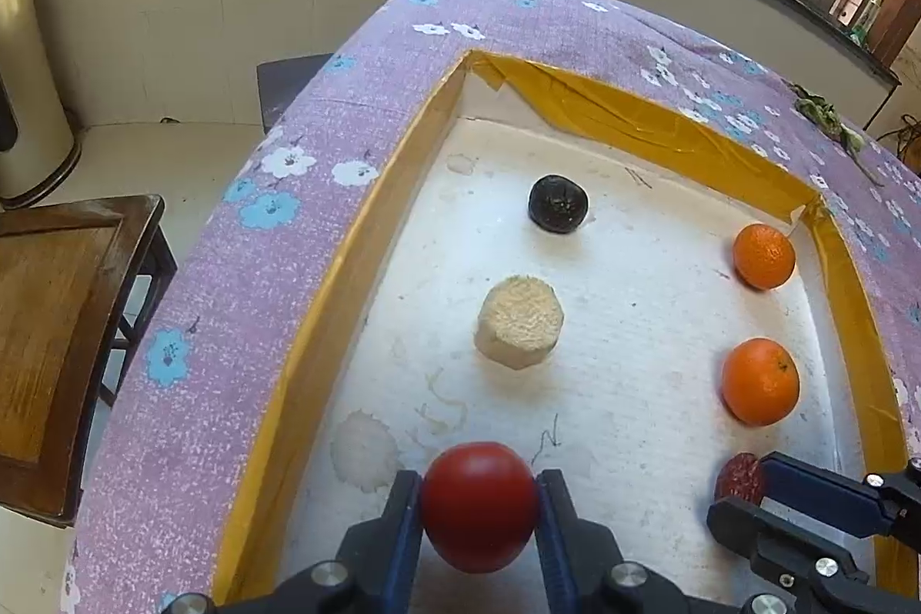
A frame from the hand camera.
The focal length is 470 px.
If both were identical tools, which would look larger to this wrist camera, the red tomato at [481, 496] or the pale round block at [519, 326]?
the red tomato

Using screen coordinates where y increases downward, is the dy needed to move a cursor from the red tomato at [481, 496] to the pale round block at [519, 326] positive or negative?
negative

